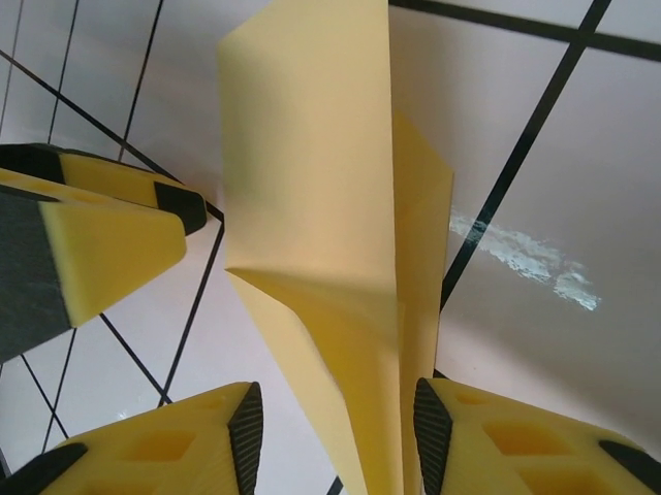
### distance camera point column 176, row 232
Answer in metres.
~0.130 m.

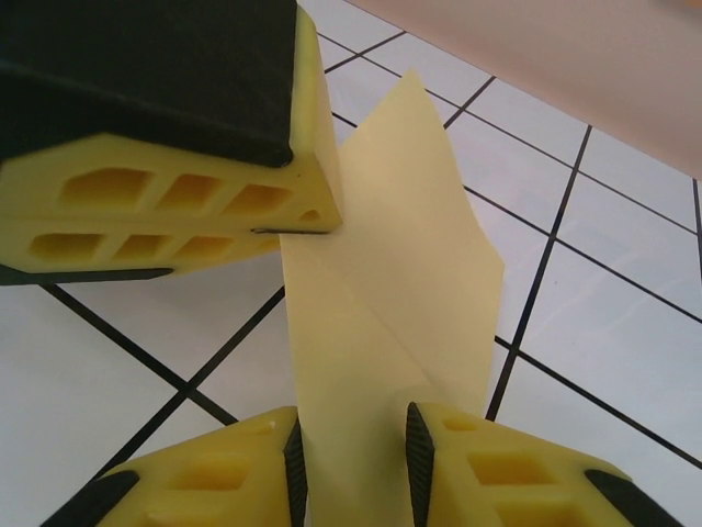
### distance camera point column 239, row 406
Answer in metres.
~0.151 m.

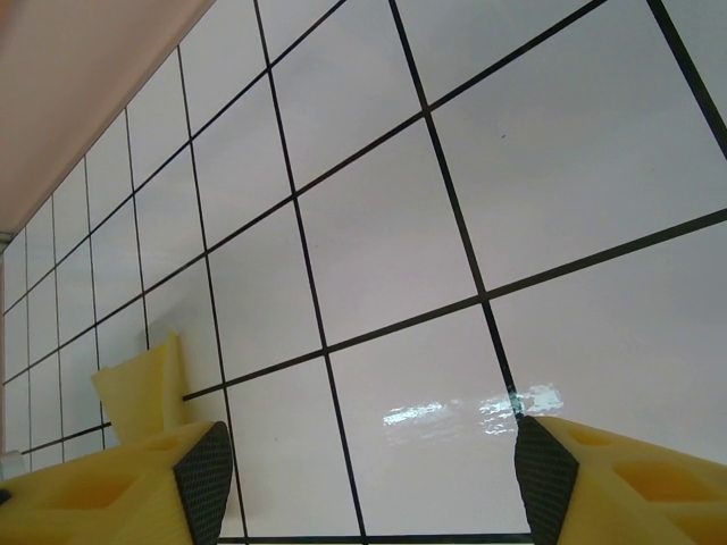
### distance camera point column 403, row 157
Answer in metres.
~0.235 m.

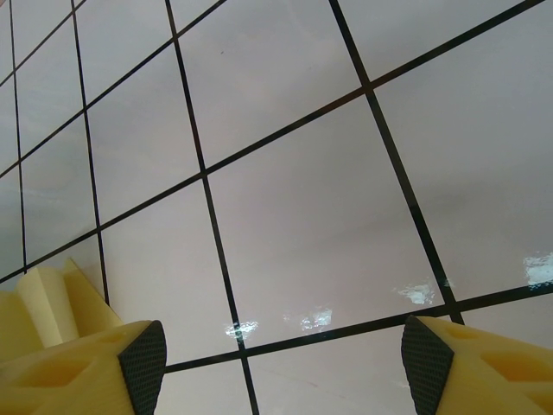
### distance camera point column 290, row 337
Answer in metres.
~0.160 m.

